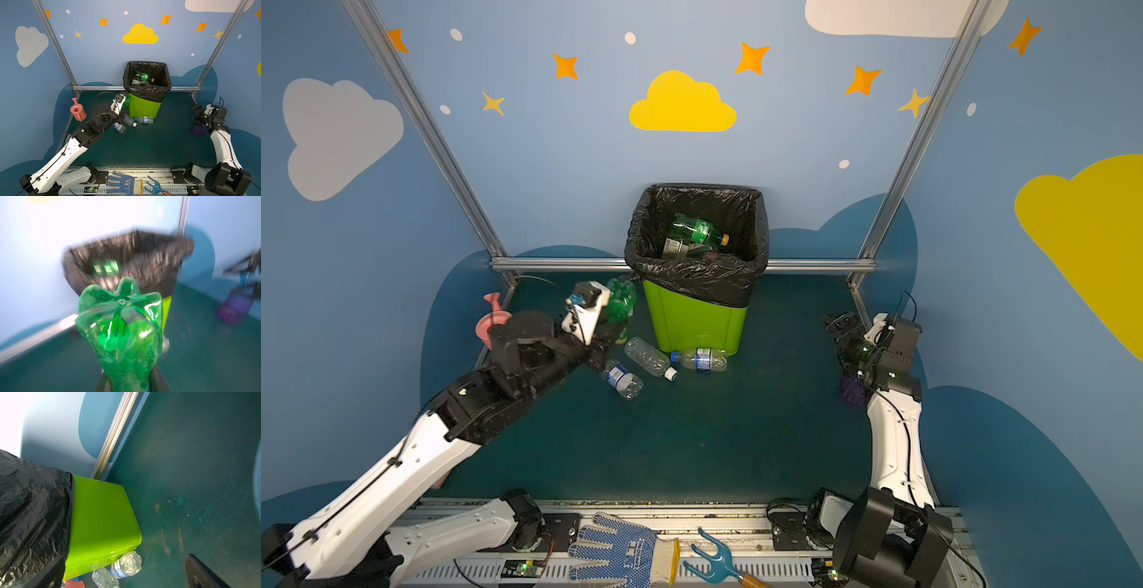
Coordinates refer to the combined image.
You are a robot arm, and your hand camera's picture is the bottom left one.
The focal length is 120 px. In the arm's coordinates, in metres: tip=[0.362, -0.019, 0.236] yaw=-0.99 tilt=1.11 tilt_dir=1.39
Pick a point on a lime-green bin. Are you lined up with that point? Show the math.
Lime-green bin: at (102, 520)
Going straight down, the gripper lands at: (221, 536)
Gap right in the picture ~ -0.219 m
Gap up in the picture ~ 0.029 m
Picture right, in the arm's axes = (cos(yaw), sin(yaw)) = (cos(-0.99), sin(-0.99)) = (0.549, -0.836)
Picture up, in the arm's axes = (-sin(yaw), cos(yaw)) = (0.836, 0.549)
Move = gap right * picture right + gap up * picture up = -0.219 * (0.549, -0.836) + 0.029 * (0.836, 0.549) = (-0.096, 0.199) m
New position = tip + move = (0.362, -0.019) + (-0.096, 0.199) = (0.266, 0.180) m
Distance to move = sqrt((-0.096)**2 + 0.199**2) = 0.221 m
Lined up (within 0.02 m)? 0.221 >= 0.02, so no
